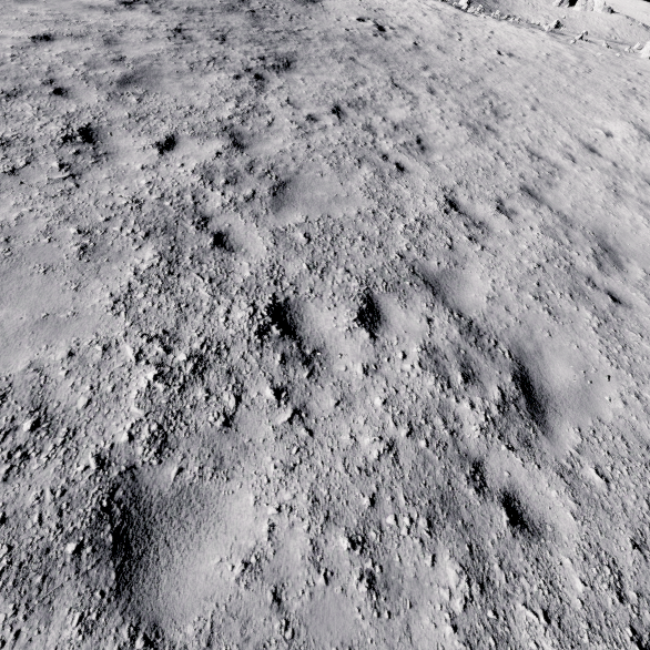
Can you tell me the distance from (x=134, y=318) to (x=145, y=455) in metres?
1.33

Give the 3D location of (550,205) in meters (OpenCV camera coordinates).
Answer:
(4.38, -2.33, 6.96)

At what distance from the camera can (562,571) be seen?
299cm

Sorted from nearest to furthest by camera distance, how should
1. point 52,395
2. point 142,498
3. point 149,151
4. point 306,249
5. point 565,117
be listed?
point 142,498
point 52,395
point 306,249
point 149,151
point 565,117

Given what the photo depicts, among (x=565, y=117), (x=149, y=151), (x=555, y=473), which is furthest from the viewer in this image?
(x=565, y=117)

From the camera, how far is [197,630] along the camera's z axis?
87.6 inches

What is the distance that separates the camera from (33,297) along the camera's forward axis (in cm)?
323

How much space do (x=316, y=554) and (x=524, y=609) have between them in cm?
163

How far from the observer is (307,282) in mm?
4227

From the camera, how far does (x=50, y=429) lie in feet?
8.69

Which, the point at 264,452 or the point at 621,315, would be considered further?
the point at 621,315

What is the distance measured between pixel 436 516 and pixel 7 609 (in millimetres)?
2915

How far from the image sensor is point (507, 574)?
289 cm

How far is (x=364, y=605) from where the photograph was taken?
8.30ft

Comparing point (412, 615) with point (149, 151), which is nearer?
point (412, 615)

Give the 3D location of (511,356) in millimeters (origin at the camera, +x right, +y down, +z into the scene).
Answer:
(2204, 367, 4274)

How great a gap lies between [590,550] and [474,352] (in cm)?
198

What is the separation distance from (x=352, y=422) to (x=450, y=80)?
40.1ft

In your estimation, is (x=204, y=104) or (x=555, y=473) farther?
(x=204, y=104)

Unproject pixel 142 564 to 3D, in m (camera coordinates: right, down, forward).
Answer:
(-1.20, 1.56, 2.34)

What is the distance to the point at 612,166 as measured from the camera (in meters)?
8.83

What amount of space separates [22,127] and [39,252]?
2545mm

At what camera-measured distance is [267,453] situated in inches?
116
